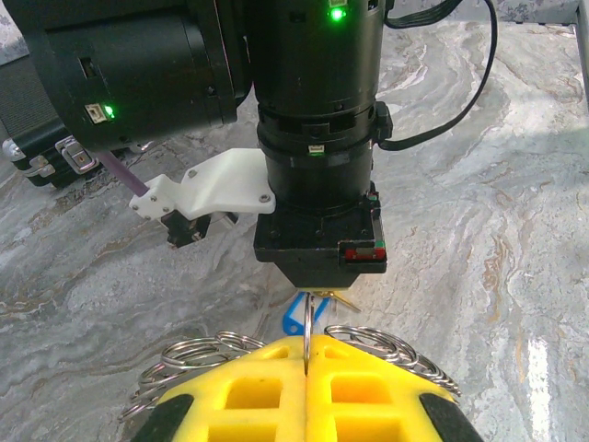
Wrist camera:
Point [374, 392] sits 0.072 meters from the camera.
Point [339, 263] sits 0.183 meters from the camera.
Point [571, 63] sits 0.425 meters from the camera.
